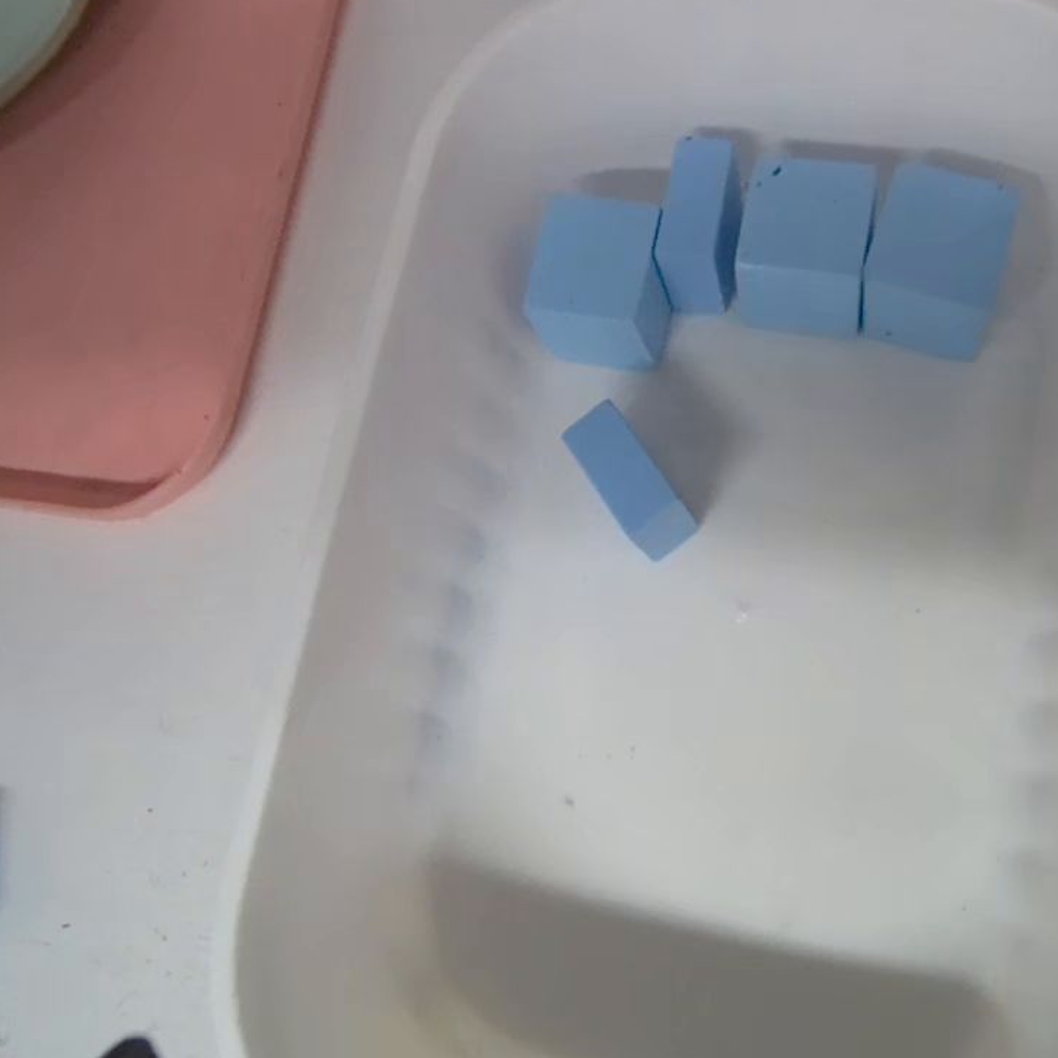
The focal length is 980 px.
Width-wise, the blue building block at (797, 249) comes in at 3.0 centimetres.
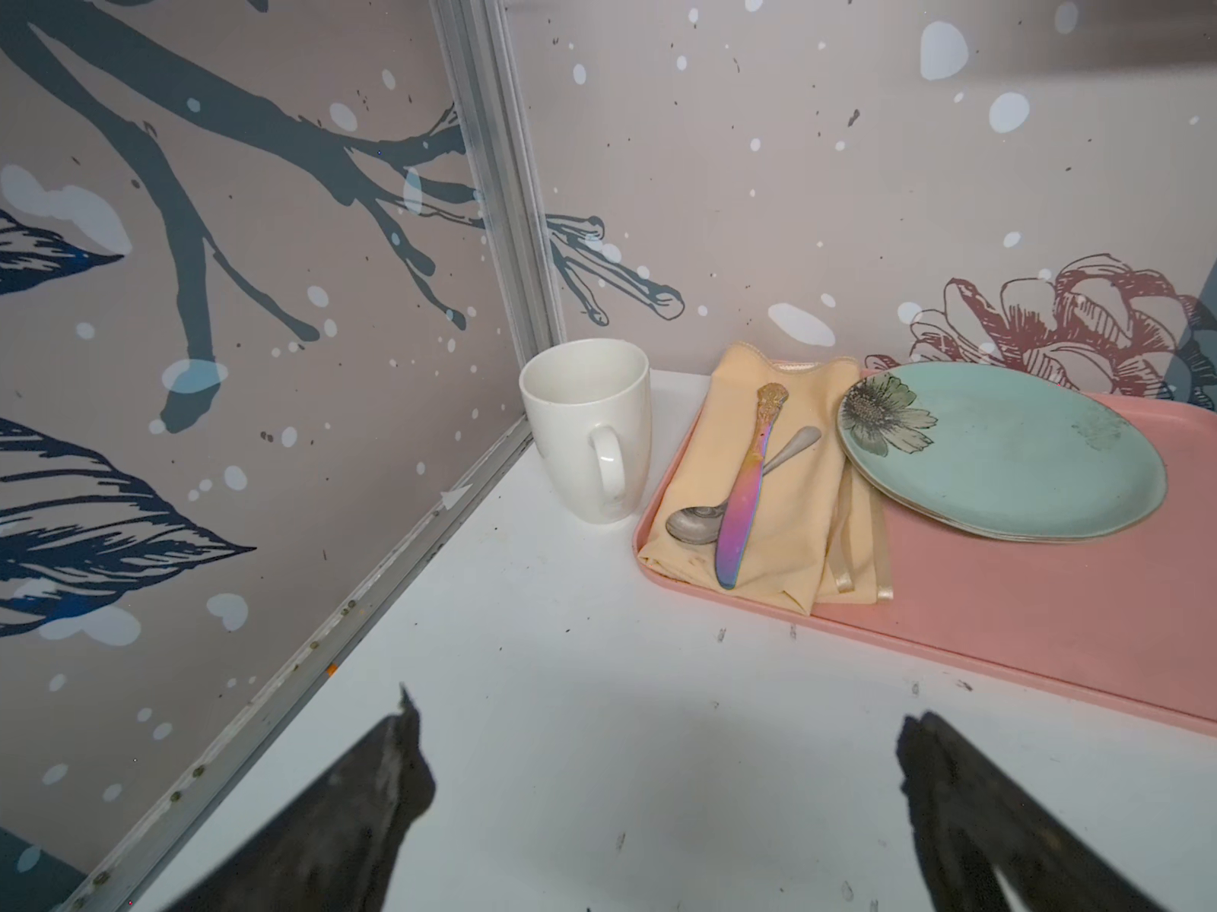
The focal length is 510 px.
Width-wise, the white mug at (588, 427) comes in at 7.2 centimetres.
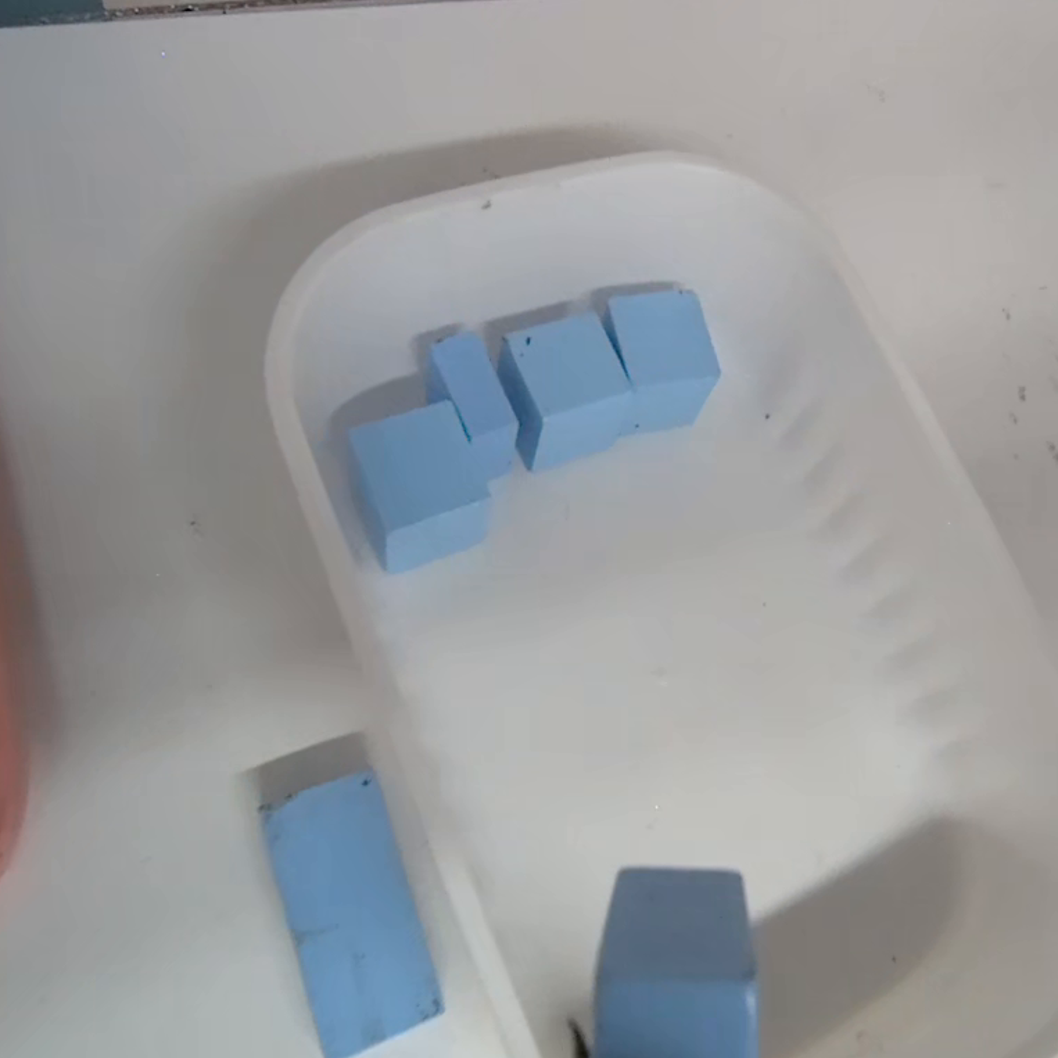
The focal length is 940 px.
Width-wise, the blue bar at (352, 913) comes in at 2.9 centimetres.
